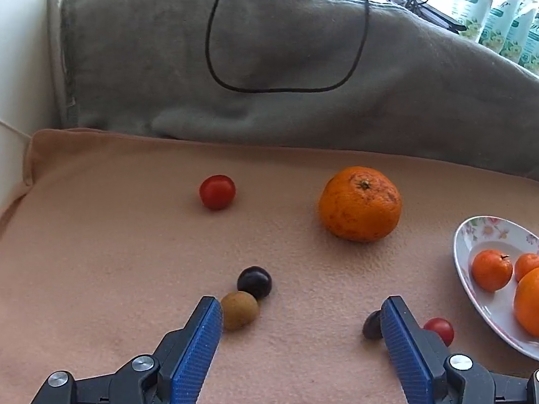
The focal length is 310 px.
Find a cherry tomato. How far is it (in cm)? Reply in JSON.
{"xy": [217, 191], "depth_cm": 26.7}
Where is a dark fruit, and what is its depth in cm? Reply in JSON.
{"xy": [255, 281], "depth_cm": 21.1}
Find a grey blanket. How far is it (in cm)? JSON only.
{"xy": [308, 78], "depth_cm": 30.2}
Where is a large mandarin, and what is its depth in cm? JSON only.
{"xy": [360, 204], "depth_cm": 24.8}
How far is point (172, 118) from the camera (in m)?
0.318
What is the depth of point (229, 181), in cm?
27.5
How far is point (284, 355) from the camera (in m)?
0.188
